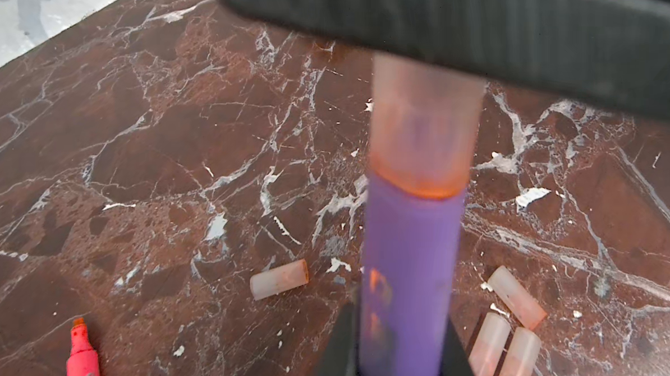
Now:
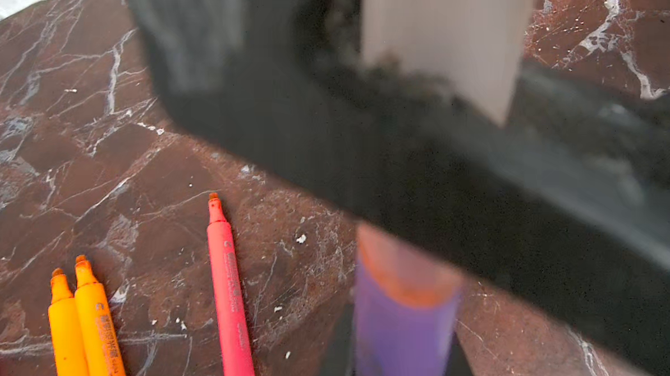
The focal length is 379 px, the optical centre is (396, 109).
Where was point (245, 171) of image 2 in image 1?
[119, 284]
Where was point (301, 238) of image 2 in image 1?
[178, 350]
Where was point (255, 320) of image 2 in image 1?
out of view
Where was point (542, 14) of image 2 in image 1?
hidden
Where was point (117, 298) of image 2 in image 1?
out of view
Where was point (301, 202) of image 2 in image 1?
[181, 307]
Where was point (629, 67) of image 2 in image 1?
[501, 108]
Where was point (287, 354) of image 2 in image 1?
out of view
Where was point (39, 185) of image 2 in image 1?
out of view
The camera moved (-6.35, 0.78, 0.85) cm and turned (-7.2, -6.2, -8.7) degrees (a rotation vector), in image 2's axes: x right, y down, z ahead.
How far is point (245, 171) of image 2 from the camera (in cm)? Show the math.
In image 1: (119, 284)
Lens distortion: small, but non-square pixels can throw off triangulation
Depth by eye ≈ 29.4 cm
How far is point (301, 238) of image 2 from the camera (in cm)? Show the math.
In image 1: (178, 350)
Lens distortion: small, but non-square pixels can throw off triangulation
Depth by eye ≈ 26.3 cm
